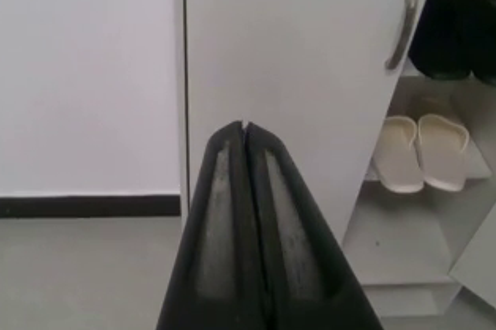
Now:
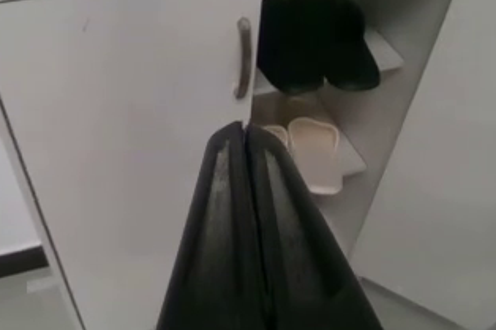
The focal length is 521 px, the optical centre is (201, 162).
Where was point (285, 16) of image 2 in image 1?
[440, 9]
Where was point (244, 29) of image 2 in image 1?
[409, 4]
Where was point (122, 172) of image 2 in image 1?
[267, 121]
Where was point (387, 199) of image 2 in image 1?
out of view
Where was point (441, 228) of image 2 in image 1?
out of view
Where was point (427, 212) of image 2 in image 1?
out of view
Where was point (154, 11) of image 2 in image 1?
out of view
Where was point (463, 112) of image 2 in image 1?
out of view
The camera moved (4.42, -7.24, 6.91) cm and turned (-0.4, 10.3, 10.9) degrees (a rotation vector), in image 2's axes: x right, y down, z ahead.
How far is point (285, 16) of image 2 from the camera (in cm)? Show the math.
Match in image 1: (440, 9)
Lens distortion: small
With the camera's turn undone = (440, 9) rotated by (0.4, -10.3, -10.9) degrees = (304, -18)
Disparity in y = -18 - 16 = -34 px
Pixels from centre = -18 - 162 = -180 px
Depth = (focal length * move down - pixels from centre * move ahead) / disparity = (521 * (-7.24) - (-180) * 6.91) / (-34) = (-3772.04 - (-1243.8)) / (-34) = -2528.24 / (-34) = 74.4 cm
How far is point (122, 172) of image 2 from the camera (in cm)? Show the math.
Match in image 1: (267, 121)
Lens distortion: small
With the camera's turn undone = (267, 121) rotated by (0.4, -10.3, -10.9) degrees = (164, 115)
Disparity in y = 115 - 172 = -57 px
Pixels from centre = 115 - 162 = -47 px
Depth = (focal length * move down - pixels from centre * move ahead) / disparity = (521 * (-7.24) - (-47) * 6.91) / (-57) = (-3772.04 - (-324.77)) / (-57) = -3447.27 / (-57) = 60.5 cm
